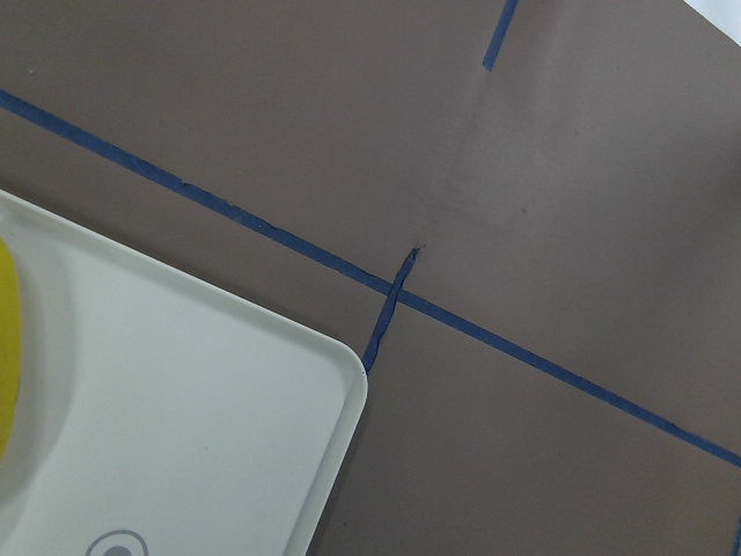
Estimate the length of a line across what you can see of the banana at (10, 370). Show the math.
Physical size ~ 10.3 cm
Edge pixels: (10, 253), (10, 436)
Size in the image = 436 - 253 = 183 px
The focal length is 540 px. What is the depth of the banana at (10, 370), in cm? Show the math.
Distance = focal length * physical size / size in the image = 540 * 10.3 / 183 = 30.4 cm
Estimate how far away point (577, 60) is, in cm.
47.8
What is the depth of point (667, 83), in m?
0.51
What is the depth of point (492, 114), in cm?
44.2
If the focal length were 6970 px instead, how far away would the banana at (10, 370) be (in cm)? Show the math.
Distance = focal length * physical size / size in the image = 6970 * 10.3 / 183 = 392.3 cm
